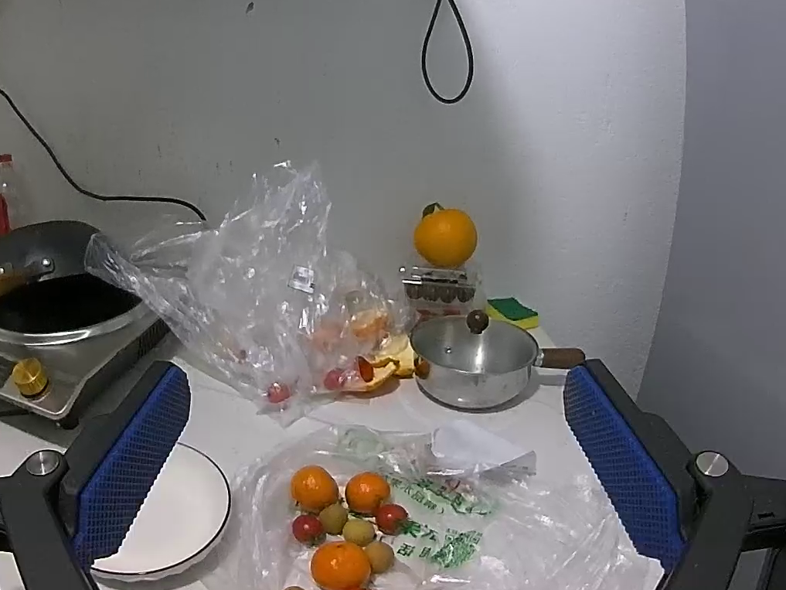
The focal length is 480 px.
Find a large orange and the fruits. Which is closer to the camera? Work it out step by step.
Large orange: pixel (447, 237), depth ~ 69.7 cm
Fruits: pixel (336, 521), depth ~ 34.4 cm
Compare the depths: 34.4 < 69.7
Answer: fruits
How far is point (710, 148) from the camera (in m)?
0.526
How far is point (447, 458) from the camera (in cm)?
37.9
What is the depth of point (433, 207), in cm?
74.9
